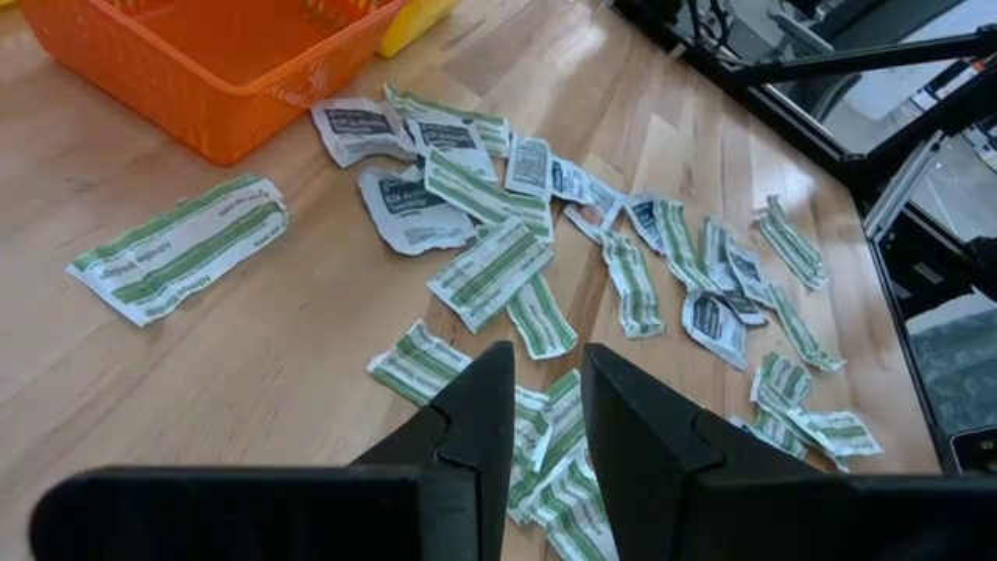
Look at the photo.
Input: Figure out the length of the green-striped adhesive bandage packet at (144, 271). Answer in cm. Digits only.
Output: 8.2
